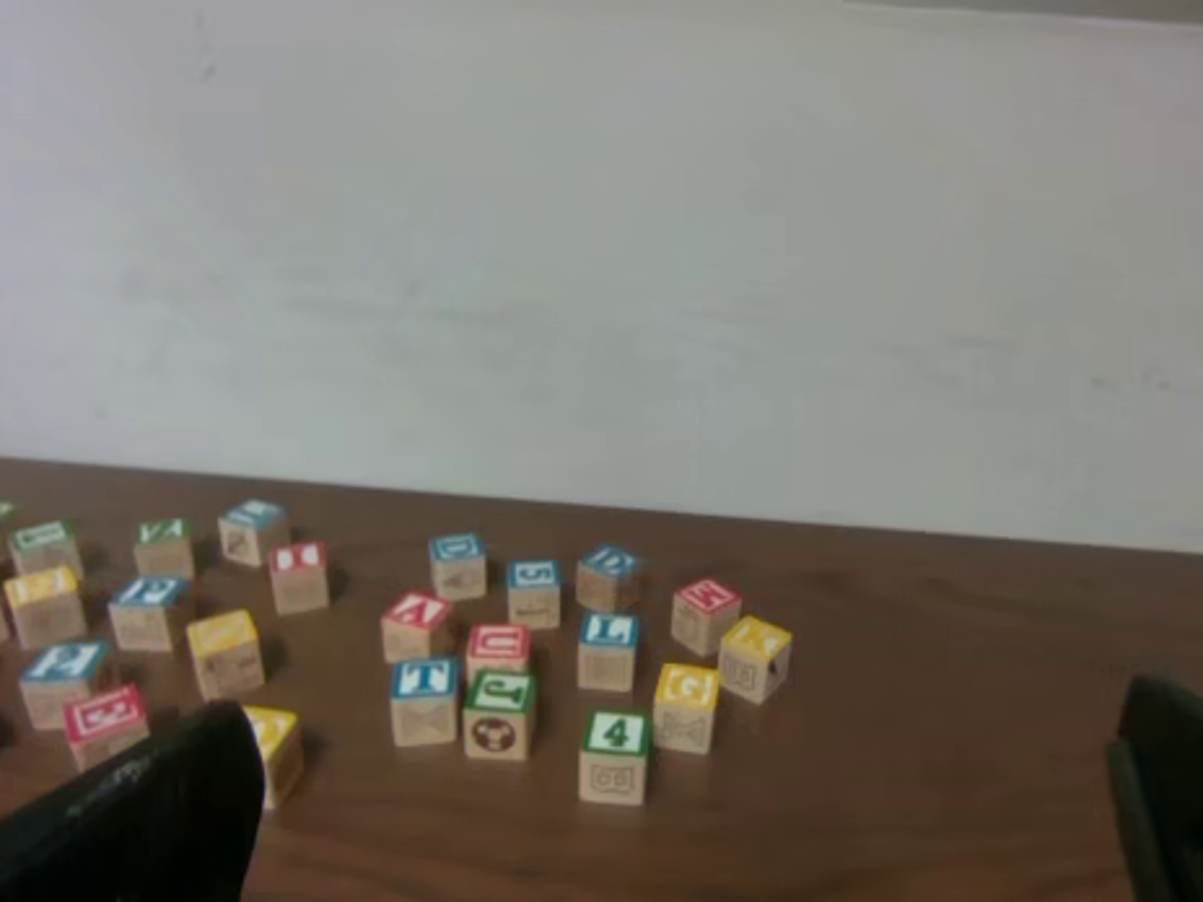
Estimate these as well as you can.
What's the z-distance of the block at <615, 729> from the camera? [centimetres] Somewhere near 39.4 centimetres.
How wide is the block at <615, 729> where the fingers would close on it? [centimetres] That'd be about 2.9 centimetres.
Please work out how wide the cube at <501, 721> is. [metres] Roughly 0.034 metres.
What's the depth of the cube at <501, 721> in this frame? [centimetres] Approximately 40.1 centimetres.
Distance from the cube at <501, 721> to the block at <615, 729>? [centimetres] It comes to 5.5 centimetres.
